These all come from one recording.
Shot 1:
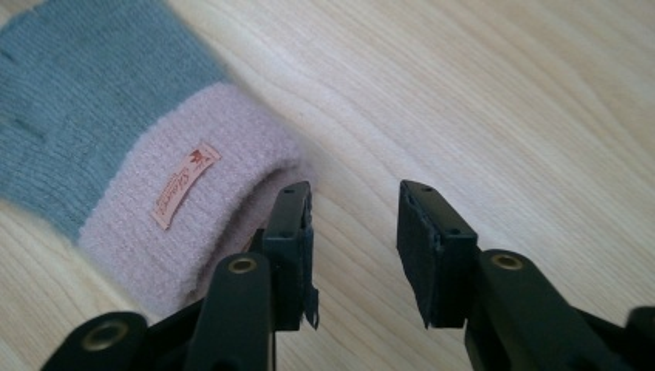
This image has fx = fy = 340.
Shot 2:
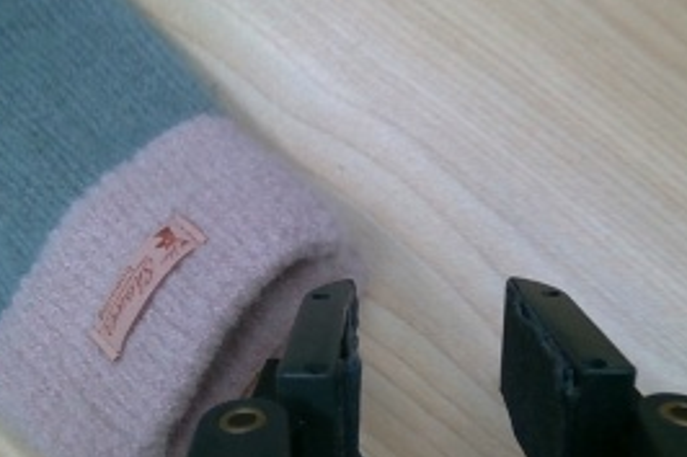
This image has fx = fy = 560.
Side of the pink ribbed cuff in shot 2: left.
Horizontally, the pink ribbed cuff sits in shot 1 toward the left.
